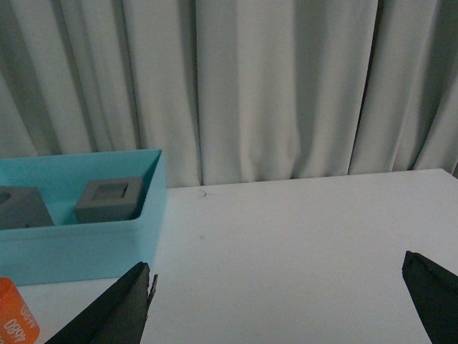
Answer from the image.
Operator: Is 'go left' good advice for getting the gripper to the small orange cylinder at <12, 329>, judging by the camera view?
Robot: yes
Operator: If you stood beside the camera facing the same way as the lens, which side is the box at <66, 251> on, right or left?
Robot: left
Operator: Is the pixel column number of the box at <66, 251> lower than that of the image's centre column?
Robot: yes
